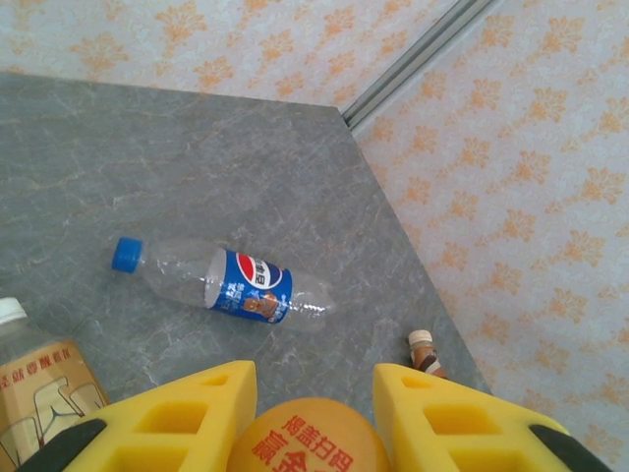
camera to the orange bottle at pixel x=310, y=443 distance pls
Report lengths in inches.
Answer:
About 2.8 inches.
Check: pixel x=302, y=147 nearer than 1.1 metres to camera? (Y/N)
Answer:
Y.
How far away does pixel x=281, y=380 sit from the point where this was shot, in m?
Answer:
About 0.413 metres.
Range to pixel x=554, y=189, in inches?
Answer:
About 22.9 inches.
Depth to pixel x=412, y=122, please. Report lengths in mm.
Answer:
About 722 millimetres.
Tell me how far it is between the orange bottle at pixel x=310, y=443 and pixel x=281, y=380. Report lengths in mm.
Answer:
About 361 millimetres.
